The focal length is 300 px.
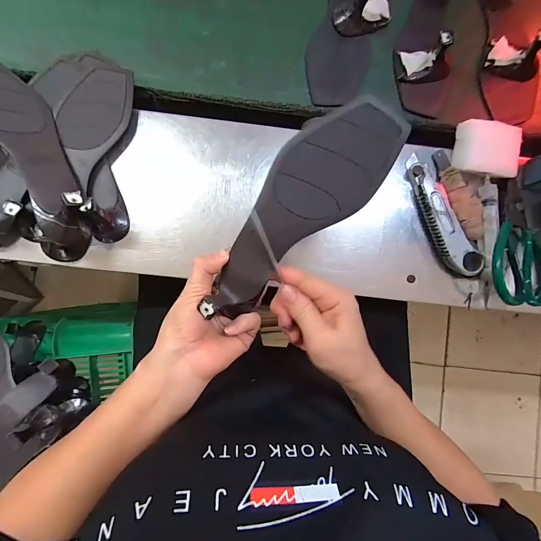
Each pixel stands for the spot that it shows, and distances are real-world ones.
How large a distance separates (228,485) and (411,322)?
1.24 metres

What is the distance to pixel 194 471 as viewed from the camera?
0.19 metres

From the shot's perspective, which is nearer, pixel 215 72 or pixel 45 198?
pixel 45 198

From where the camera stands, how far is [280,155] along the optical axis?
249 millimetres

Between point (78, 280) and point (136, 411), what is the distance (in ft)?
3.68

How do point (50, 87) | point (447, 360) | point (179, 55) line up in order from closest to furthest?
point (50, 87)
point (179, 55)
point (447, 360)

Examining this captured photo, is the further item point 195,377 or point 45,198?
point 45,198

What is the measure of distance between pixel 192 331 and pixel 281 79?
0.35m

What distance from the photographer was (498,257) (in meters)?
0.35

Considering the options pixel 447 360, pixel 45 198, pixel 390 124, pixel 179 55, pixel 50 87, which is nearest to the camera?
pixel 390 124

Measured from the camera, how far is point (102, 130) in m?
0.35

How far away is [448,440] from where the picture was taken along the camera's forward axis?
1.021 feet

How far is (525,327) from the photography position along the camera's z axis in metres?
1.18

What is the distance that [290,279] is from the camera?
27.6 cm

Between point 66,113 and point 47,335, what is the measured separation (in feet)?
1.37

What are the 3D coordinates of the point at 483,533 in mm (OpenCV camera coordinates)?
(137, 169, 195)

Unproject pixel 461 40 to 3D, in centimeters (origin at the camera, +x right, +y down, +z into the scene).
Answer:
(26.5, -31.9, 42.0)

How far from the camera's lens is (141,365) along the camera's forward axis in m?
0.27

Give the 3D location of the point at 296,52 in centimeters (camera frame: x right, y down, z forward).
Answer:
(3.5, -28.9, 40.1)

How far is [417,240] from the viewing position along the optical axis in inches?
15.18

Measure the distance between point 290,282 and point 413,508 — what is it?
0.18 metres

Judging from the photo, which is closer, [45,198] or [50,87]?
[45,198]

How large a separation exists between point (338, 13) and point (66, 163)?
1.289 feet
